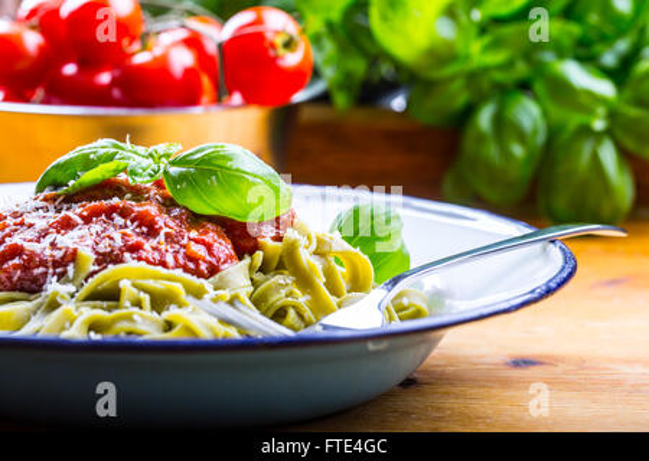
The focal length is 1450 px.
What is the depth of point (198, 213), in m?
0.60
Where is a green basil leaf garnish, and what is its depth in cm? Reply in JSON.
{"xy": [106, 164], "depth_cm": 59.0}
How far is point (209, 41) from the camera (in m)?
0.88
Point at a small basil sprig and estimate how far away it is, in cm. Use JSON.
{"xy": [183, 177], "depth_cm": 58.8}
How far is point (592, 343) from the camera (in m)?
0.68
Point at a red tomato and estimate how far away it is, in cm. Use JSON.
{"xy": [163, 78], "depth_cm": 82.9}
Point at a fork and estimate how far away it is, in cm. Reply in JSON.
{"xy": [391, 288], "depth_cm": 58.6}
